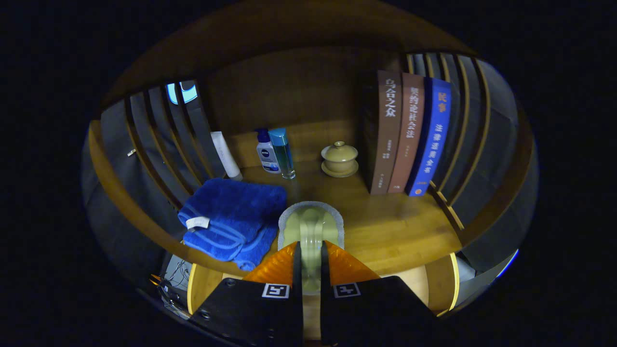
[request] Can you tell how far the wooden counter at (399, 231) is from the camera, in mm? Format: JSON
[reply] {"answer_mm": 224}
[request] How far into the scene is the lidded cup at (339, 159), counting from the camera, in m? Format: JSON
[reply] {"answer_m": 0.326}
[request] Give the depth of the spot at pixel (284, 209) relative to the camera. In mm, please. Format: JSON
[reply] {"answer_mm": 292}
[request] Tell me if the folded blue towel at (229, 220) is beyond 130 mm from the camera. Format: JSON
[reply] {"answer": true}
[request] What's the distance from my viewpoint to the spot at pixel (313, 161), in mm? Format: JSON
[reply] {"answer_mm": 432}
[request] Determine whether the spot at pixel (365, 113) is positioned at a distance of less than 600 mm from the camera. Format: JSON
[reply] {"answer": true}
